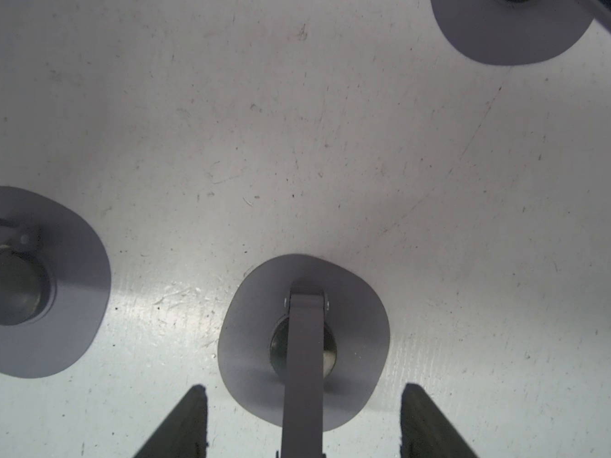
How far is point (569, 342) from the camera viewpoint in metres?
0.17

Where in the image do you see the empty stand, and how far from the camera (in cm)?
(252, 344), 15.4 cm

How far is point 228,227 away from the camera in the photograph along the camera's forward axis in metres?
0.15

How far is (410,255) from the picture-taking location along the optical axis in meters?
0.16

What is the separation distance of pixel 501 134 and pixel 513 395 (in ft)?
0.41

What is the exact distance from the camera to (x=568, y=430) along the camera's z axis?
170mm

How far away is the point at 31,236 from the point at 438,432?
0.581ft

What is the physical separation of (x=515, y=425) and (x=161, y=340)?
190 millimetres

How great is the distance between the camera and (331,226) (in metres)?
0.15

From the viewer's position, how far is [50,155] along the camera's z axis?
140mm

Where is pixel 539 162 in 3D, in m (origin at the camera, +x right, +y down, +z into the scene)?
(0.115, -0.031, 0.157)

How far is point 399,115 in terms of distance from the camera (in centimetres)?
15.0

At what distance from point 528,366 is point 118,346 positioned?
21.0 cm

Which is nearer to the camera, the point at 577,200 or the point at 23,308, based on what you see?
the point at 23,308

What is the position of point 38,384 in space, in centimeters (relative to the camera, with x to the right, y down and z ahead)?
(-13.5, 7.3, 14.8)

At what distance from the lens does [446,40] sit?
0.488 feet
